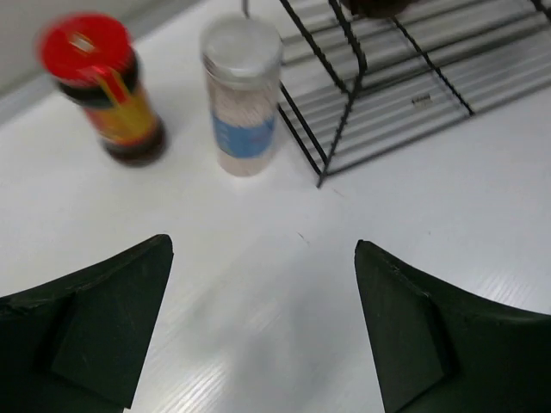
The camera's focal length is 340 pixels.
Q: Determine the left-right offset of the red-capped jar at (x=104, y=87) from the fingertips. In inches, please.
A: left by 4.8 inches
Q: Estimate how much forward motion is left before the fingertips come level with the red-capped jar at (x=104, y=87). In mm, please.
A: 143 millimetres
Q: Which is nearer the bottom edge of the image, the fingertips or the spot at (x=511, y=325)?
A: the spot at (x=511, y=325)
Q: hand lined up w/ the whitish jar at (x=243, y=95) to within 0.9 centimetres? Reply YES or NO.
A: NO
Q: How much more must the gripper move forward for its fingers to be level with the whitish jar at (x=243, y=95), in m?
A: 0.136 metres
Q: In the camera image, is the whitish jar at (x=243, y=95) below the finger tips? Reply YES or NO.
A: NO
